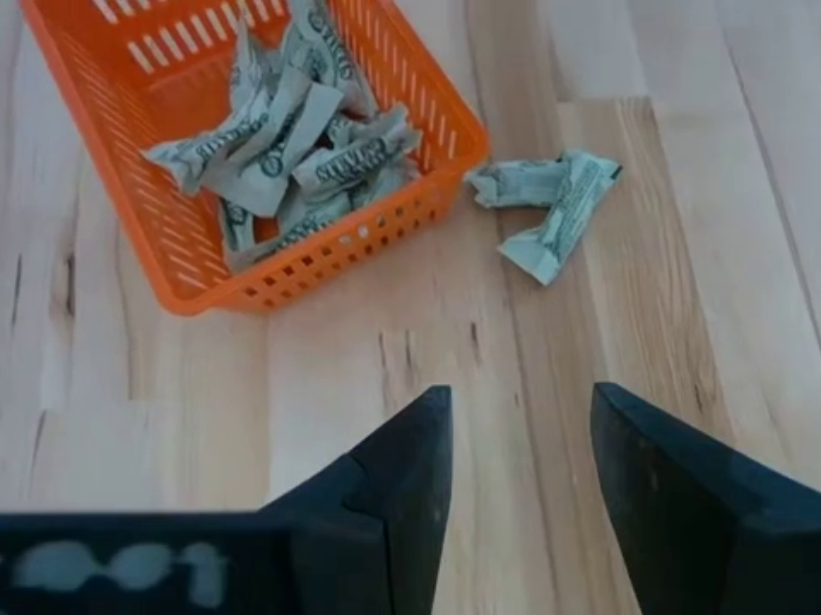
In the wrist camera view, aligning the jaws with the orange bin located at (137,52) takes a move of 15.6 cm left and 8.1 cm up.
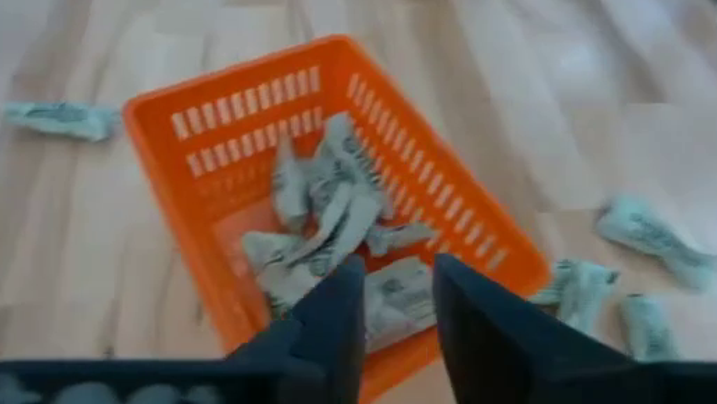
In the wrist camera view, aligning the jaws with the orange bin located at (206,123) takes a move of 8.4 cm left and 1.6 cm up.
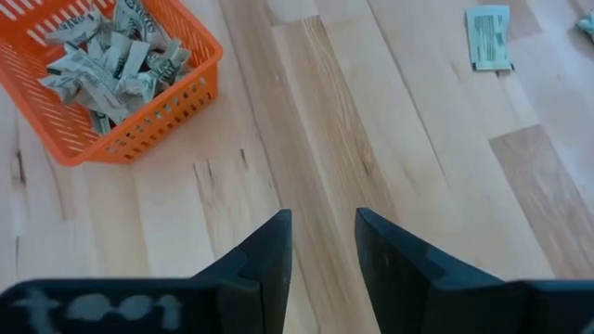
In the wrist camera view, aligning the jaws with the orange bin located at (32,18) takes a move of 21.0 cm left and 8.6 cm up.
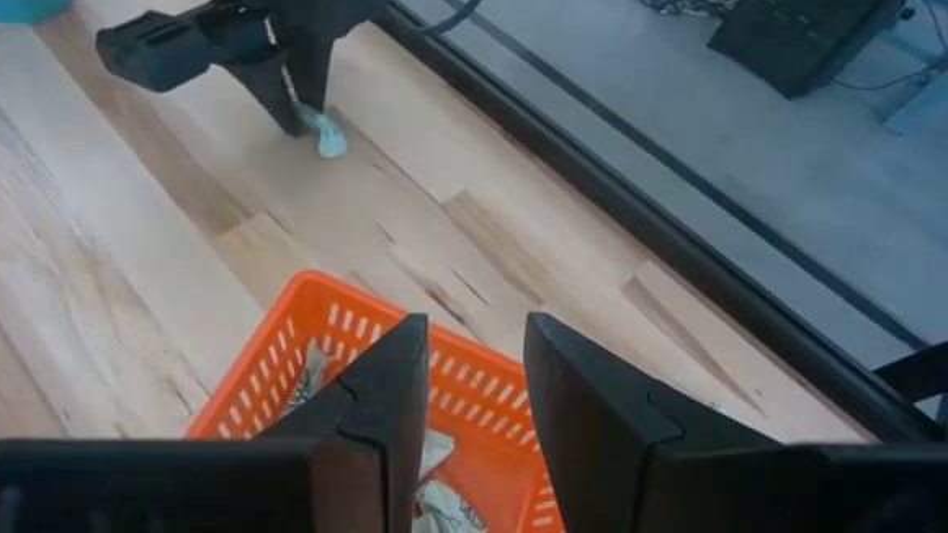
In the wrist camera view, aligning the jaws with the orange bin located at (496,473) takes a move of 2.2 cm right and 13.5 cm down.
